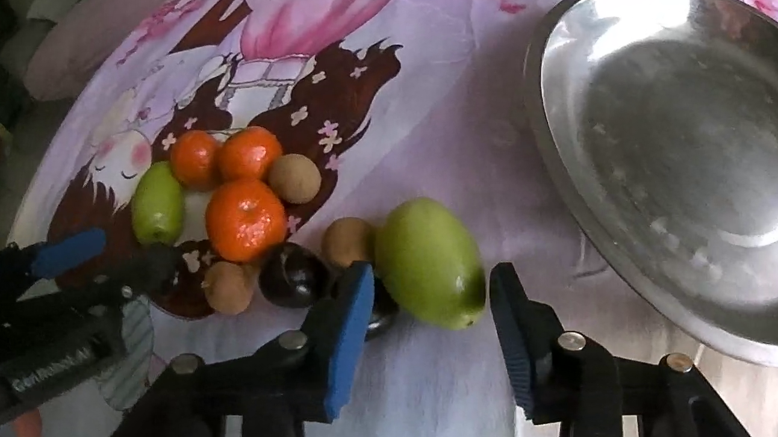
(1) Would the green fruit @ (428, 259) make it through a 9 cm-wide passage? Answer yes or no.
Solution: yes
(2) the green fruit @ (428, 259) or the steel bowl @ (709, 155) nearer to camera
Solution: the green fruit
